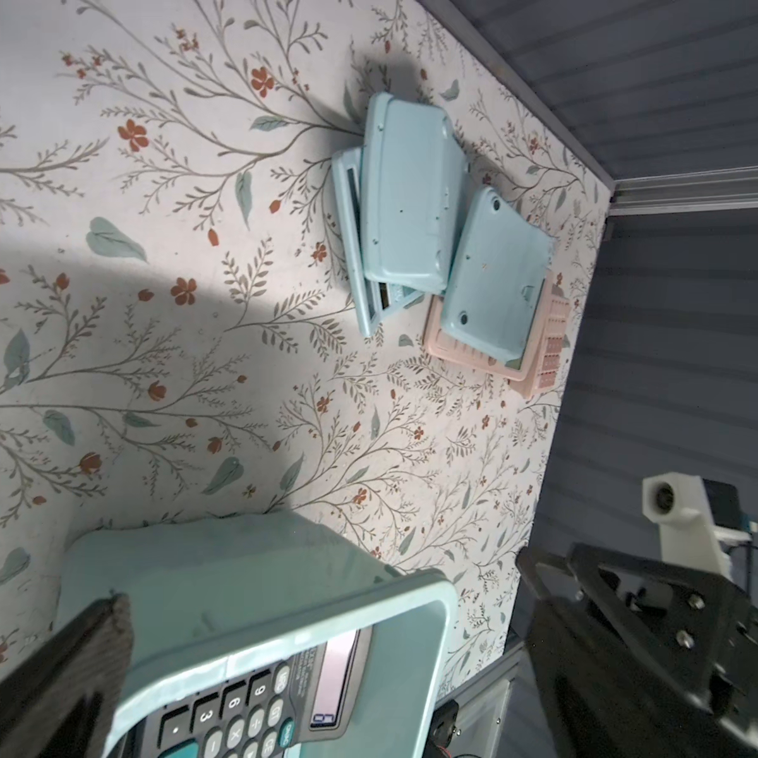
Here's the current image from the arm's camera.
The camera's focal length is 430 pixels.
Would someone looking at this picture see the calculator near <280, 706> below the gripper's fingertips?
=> Yes.
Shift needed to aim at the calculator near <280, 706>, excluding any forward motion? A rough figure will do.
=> Approximately 1 inch left and 8 inches down.
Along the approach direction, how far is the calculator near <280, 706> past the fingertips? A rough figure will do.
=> About 3 inches along the axis.
